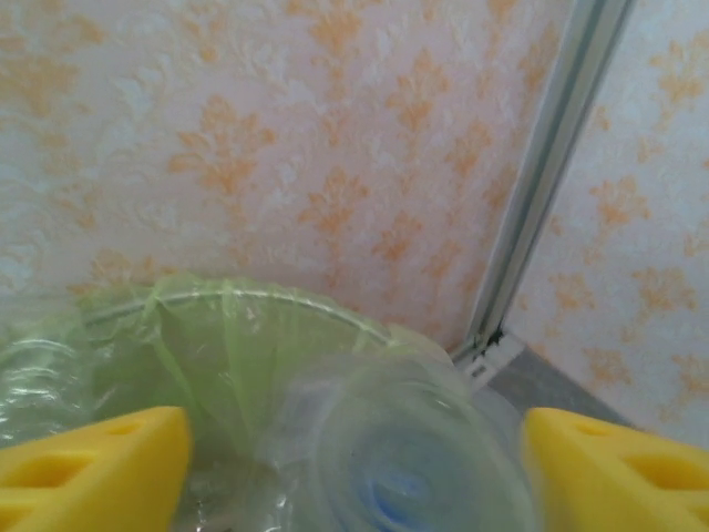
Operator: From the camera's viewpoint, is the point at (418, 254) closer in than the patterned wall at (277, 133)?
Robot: no
